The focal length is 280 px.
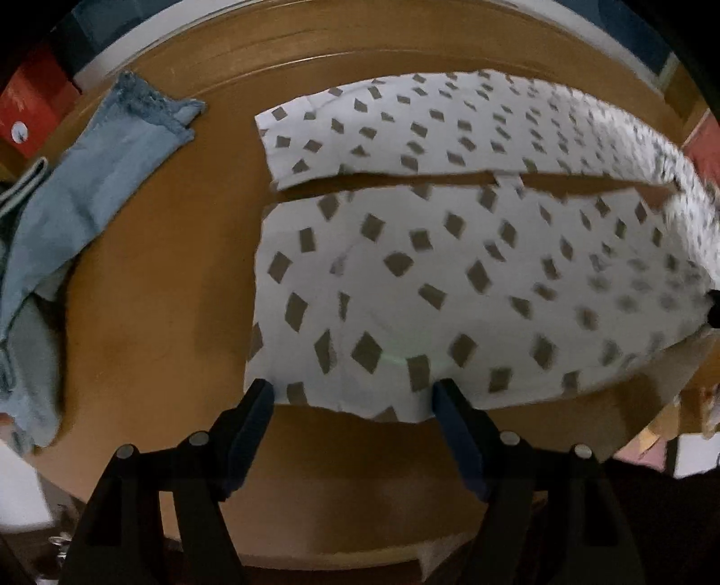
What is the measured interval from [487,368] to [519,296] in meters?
0.040

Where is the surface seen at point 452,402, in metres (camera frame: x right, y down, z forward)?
(0.035, 0.037, 0.094)

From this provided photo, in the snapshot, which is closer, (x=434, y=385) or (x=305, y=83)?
(x=434, y=385)

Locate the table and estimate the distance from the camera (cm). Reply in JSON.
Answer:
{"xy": [157, 293], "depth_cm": 15.0}

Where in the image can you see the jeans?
(90, 189)

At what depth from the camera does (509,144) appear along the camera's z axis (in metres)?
0.165

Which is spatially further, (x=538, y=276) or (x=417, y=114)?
(x=417, y=114)

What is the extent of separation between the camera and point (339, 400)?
0.117m

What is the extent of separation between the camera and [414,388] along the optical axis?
0.375 ft

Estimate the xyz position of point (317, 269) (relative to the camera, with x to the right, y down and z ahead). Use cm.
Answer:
(-2.0, -1.7, 13.6)

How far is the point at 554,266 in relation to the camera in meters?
0.125

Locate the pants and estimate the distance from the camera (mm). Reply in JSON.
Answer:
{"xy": [450, 279], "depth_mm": 128}

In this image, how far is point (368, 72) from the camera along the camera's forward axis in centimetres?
20.1

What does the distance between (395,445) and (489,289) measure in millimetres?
87

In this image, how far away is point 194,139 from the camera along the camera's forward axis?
19.2 centimetres

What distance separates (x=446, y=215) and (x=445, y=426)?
0.347 ft

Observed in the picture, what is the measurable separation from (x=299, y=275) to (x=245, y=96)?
22.4cm

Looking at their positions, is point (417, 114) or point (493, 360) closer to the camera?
point (493, 360)

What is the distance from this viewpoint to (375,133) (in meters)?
0.170

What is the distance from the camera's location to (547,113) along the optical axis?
0.176m
